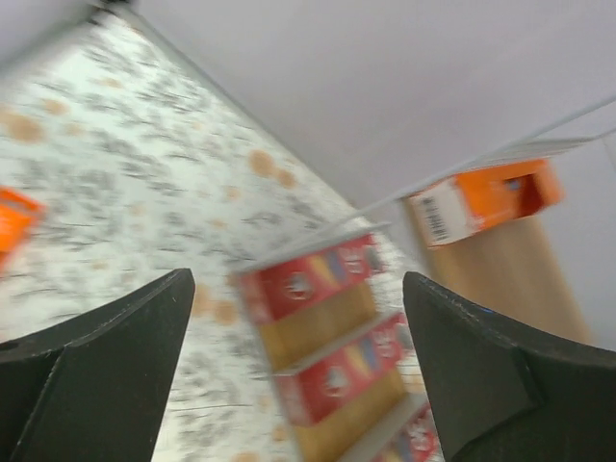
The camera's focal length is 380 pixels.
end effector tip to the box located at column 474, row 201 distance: 5.1in
